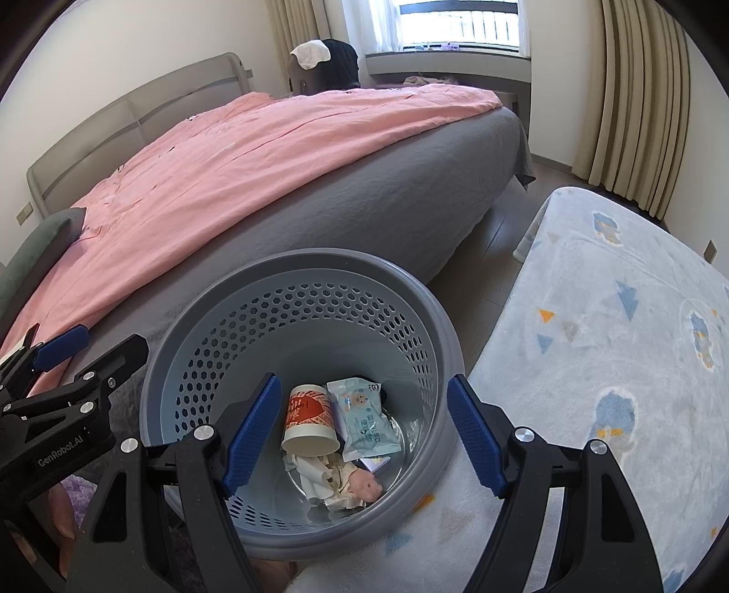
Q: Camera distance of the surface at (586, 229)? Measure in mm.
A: 274 mm
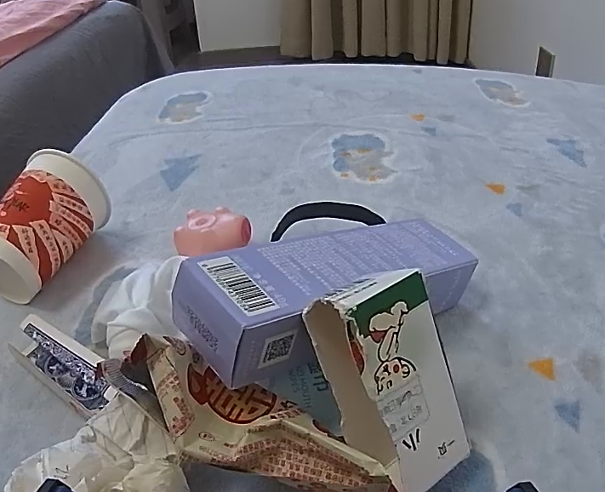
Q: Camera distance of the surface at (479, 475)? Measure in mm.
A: 196 mm
